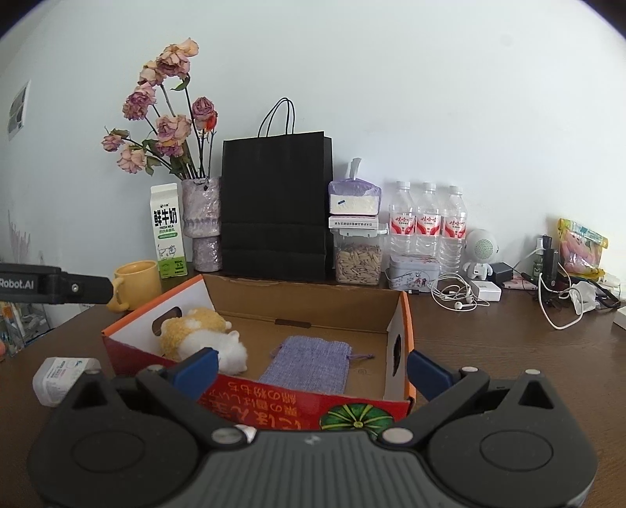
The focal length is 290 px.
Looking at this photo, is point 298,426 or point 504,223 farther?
point 504,223

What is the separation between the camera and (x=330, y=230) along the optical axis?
2.004 ft

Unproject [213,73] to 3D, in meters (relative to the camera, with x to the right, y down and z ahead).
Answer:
(-0.286, -0.599, 0.641)

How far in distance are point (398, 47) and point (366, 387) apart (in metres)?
0.756

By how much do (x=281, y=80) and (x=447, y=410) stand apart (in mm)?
794

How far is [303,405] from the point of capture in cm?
21.2

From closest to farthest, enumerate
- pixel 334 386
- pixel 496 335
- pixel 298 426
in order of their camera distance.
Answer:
1. pixel 298 426
2. pixel 334 386
3. pixel 496 335

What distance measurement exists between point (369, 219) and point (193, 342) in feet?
1.286

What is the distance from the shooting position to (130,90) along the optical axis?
705 millimetres

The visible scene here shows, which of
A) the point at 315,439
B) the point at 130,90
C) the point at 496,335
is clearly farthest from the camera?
the point at 130,90

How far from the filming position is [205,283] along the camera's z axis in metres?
0.474

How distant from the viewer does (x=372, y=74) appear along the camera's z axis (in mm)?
571

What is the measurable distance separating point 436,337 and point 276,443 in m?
0.413

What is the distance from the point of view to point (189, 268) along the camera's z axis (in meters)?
0.743

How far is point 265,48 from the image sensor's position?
593 millimetres

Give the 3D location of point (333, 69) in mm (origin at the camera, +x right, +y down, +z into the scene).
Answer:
(50, -531, 585)

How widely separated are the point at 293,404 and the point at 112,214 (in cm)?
104.7

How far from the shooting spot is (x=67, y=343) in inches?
14.21

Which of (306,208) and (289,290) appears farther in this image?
(306,208)

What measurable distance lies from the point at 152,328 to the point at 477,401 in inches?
15.04

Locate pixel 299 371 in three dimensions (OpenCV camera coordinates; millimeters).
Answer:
(-16, 105, 331)

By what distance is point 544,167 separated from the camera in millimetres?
535

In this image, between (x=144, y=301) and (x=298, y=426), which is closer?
(x=298, y=426)
